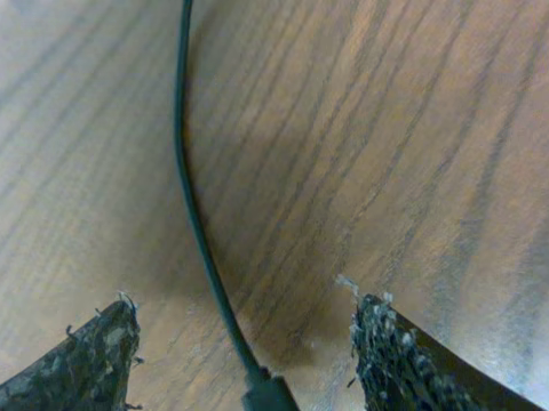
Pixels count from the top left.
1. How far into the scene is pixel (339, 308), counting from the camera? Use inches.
5.1 in, roughly.
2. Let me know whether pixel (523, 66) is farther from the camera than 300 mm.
No
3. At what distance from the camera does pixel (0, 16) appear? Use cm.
I'd estimate 18.3 cm.
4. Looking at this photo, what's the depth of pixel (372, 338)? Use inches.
About 3.7 in.
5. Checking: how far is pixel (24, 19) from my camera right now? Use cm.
17.9 cm or so.
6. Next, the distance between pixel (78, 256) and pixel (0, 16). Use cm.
Approximately 14.0 cm.
